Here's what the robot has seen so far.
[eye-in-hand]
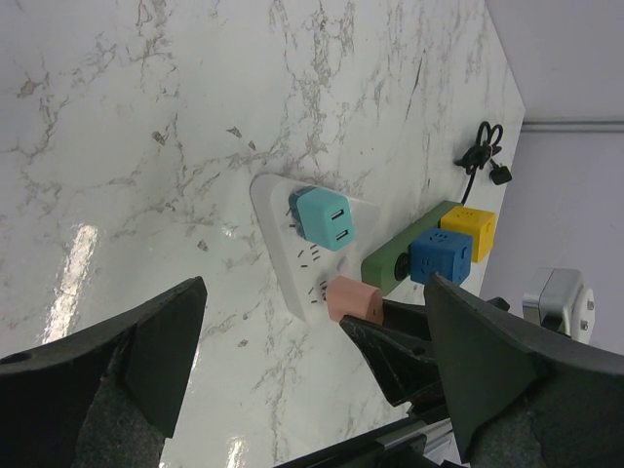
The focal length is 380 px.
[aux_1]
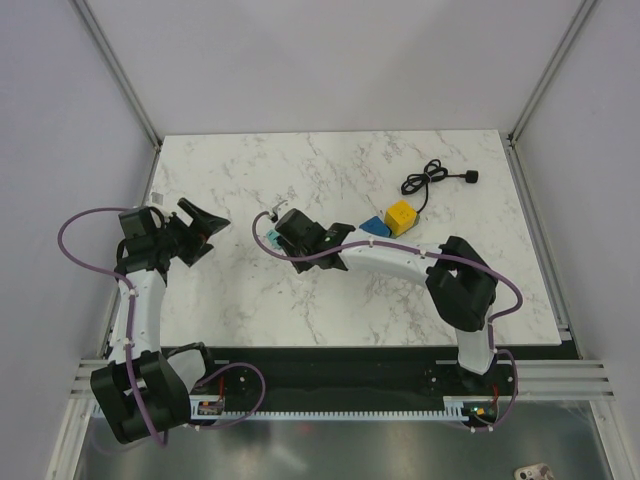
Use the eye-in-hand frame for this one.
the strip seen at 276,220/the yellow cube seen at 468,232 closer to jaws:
the strip
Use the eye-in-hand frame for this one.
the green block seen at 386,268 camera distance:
461 millimeters
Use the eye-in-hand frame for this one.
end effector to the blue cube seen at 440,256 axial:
195 millimeters
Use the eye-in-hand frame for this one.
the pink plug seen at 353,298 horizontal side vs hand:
right
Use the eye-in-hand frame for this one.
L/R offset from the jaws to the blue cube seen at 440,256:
151 millimeters to the right
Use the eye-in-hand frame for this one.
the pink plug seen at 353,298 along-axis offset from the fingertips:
87 millimeters
